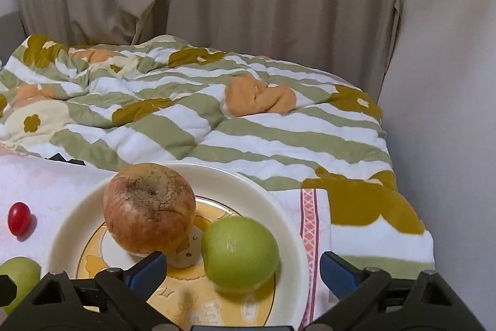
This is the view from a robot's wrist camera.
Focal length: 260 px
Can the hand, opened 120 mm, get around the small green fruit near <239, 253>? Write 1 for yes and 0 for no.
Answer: 1
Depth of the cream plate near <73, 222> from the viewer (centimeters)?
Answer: ~18.9 cm
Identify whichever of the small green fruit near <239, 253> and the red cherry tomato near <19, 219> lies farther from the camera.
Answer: the red cherry tomato
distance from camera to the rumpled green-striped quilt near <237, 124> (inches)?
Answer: ~27.3 in
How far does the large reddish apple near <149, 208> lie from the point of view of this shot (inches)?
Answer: ~6.4 in
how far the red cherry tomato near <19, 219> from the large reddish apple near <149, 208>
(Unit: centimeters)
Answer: ~16.7 cm
